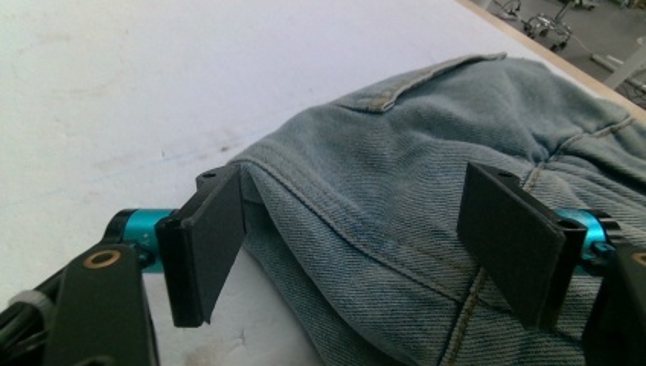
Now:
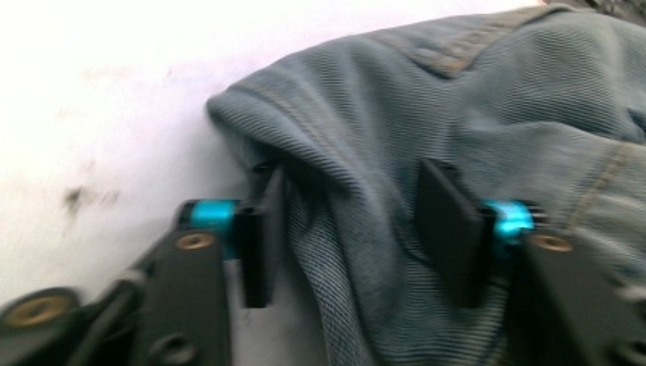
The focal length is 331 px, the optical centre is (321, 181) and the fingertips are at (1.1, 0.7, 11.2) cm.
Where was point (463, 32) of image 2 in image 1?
[394, 82]
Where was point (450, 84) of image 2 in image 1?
[384, 118]
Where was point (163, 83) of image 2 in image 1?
[160, 162]
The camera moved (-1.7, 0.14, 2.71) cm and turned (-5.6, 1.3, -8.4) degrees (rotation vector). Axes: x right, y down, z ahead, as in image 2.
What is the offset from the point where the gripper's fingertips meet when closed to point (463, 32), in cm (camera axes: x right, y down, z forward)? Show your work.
In image 1: (394, 82)
Lens distortion: small
Without the rotation = (394, 82) rotated by (5.6, -1.3, 8.4) degrees = (405, 58)
Parallax in x = 405 - 463 = -58 px
Pixels from centre = 405 - 321 = 84 px
Depth = (focal length × move right - pixels from centre × move ahead) / parallax = (331 × (-1.7) - 84 × 2.71) / (-58) = (-562.7 - 227.64) / (-58) = -790.34 / (-58) = 13.6 cm
Right of the camera = (x - centre x) × depth / focal length = (463 - 321) × 13.6 / 331 = 5.8 cm
Down from the camera = (y - centre y) × depth / focal length = (32 - 181) × 13.6 / 331 = -6.1 cm
Offset = (right, down, depth) - fingertips = (5.8, -6.1, 13.6) - (1.1, 0.7, 11.2) = (4.7, -6.8, 2.4) cm
Is that point where the fingertips would close? no
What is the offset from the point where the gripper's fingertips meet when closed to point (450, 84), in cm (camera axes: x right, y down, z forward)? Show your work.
In image 1: (384, 118)
Lens distortion: small
Without the rotation = (384, 118) rotated by (5.6, -1.3, 8.4) degrees = (389, 94)
Parallax in x = 389 - 450 = -61 px
Pixels from centre = 389 - 321 = 68 px
Depth = (focal length × move right - pixels from centre × move ahead) / parallax = (331 × (-1.7) - 68 × 2.71) / (-61) = (-562.7 - 184.28) / (-61) = -746.98 / (-61) = 12.2 cm
Right of the camera = (x - centre x) × depth / focal length = (450 - 321) × 12.2 / 331 = 4.8 cm
Down from the camera = (y - centre y) × depth / focal length = (84 - 181) × 12.2 / 331 = -3.6 cm
Offset = (right, down, depth) - fingertips = (4.8, -3.6, 12.2) - (1.1, 0.7, 11.2) = (3.7, -4.3, 1.0) cm
Is that point where the fingertips would close? no
